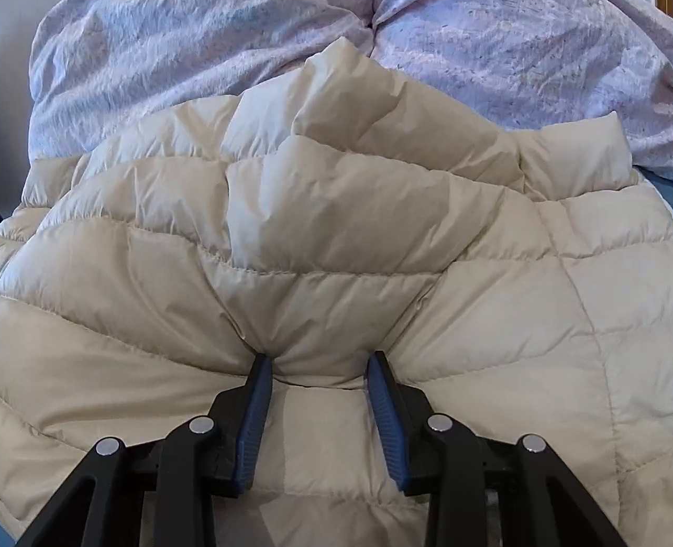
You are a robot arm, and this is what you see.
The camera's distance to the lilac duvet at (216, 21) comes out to 28.0 cm.
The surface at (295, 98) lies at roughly 11.0 cm from the camera.
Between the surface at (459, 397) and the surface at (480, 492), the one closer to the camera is the surface at (480, 492).
